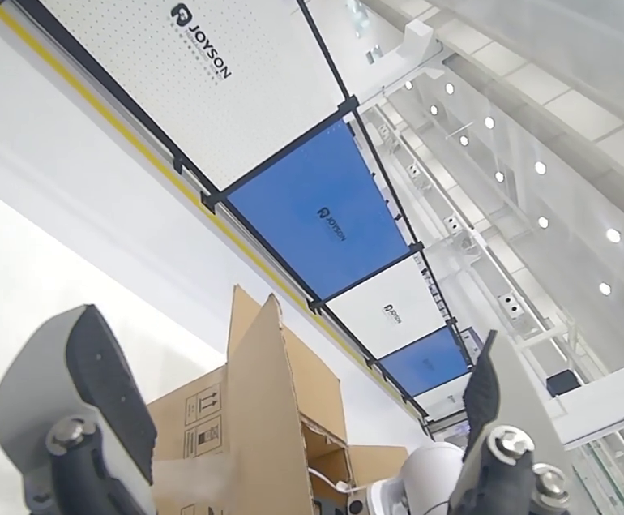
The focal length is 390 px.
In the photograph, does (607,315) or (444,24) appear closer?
(607,315)

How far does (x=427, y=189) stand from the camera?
27.168 feet

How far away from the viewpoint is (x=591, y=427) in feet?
18.528

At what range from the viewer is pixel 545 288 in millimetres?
8029

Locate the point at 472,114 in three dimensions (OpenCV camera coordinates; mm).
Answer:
(3519, -3119, 9118)

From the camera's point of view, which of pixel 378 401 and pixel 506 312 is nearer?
pixel 378 401

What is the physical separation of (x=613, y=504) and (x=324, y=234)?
7.958 m

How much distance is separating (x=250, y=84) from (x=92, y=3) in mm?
834

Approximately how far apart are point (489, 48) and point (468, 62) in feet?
1.594

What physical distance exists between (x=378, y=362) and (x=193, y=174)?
9.769 ft

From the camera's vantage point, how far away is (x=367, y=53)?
8.709 meters

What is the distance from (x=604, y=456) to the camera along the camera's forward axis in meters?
6.816

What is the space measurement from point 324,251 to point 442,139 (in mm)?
7442

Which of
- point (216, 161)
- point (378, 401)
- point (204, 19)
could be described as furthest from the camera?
point (378, 401)

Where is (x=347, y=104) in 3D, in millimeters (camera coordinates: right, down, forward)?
(211, -919, 2500)

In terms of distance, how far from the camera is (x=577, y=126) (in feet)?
25.011

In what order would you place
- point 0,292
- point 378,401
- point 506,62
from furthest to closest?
point 506,62, point 378,401, point 0,292

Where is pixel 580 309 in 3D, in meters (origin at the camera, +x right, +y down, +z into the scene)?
(5.317, 1.017, 7.649)

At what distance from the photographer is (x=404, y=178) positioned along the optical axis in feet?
27.679

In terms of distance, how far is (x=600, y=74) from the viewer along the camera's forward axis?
7.431 metres

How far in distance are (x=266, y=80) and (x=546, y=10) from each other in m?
8.054

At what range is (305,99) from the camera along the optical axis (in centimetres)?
243.2

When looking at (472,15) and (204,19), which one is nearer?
(204,19)
